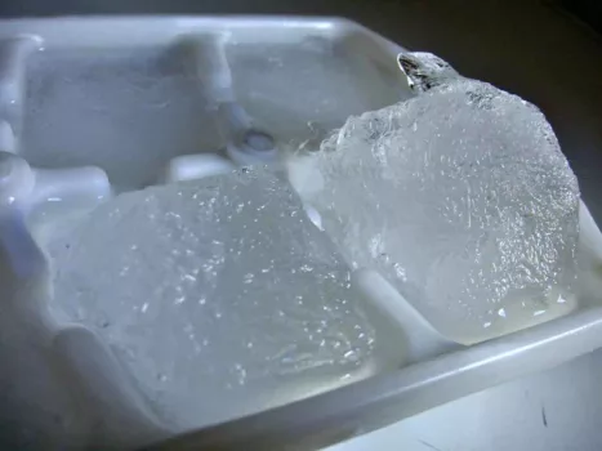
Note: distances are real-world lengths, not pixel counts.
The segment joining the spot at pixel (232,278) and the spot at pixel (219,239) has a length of 0.2 inches.
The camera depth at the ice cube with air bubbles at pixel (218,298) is 5.0 inches.
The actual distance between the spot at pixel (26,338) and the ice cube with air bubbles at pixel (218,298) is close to 0.8 inches.
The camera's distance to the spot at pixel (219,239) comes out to 5.2 inches.
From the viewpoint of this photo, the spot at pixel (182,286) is 5.0 inches away.
